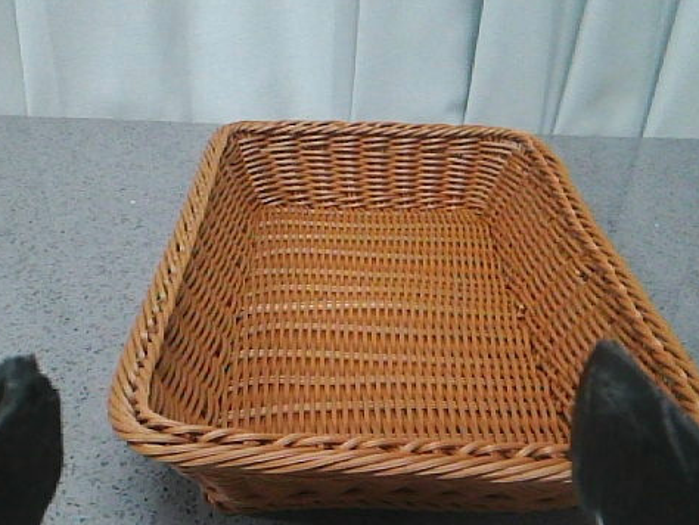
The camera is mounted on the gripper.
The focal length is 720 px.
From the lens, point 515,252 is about 18.7 in away.
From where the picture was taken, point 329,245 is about 19.6 in away.
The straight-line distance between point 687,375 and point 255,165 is 13.0 in.
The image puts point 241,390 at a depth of 14.4 in.
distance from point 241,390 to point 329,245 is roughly 6.3 in
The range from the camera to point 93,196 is 22.2 in.
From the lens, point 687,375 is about 12.2 in away.
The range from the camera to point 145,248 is 19.6 in.
